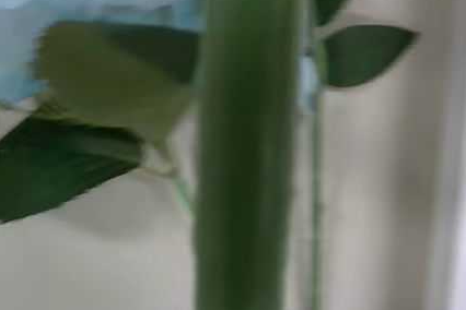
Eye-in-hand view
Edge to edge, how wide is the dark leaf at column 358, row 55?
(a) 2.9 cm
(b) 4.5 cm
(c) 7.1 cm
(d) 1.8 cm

a

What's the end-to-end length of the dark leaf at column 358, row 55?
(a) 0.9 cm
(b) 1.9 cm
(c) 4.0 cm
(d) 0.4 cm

c

